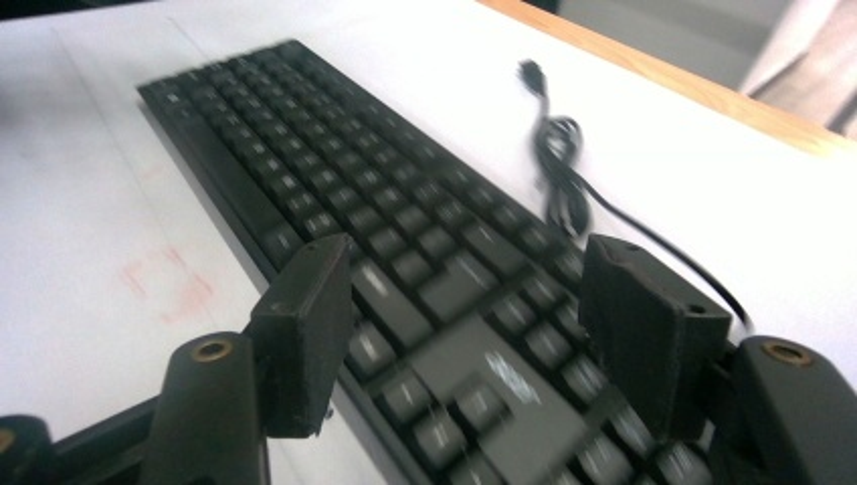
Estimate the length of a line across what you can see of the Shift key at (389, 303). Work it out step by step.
Physical span ≈ 1.6 cm
Opposite edges: (374, 318), (400, 293)
Span in the image = sqrt((400 - 374)^2 + (318 - 293)^2) = 36 px
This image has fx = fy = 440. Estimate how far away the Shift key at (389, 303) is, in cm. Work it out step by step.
Distance = focal length * physical span / span in the image = 440 * 1.6 / 36 = 19.6 cm
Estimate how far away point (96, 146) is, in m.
0.28
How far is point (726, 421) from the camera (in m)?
0.07
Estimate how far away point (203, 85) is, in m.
0.31
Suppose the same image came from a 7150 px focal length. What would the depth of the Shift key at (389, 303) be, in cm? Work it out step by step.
Distance = focal length * physical span / span in the image = 7150 * 1.6 / 36 = 317.8 cm
